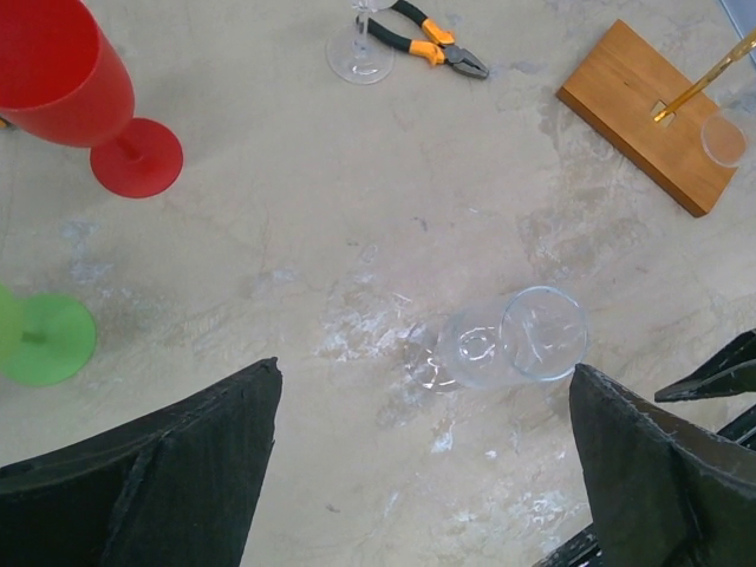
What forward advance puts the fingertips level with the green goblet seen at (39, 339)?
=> Still 15.8 cm.
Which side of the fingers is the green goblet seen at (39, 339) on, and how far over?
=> 32.4 cm left.
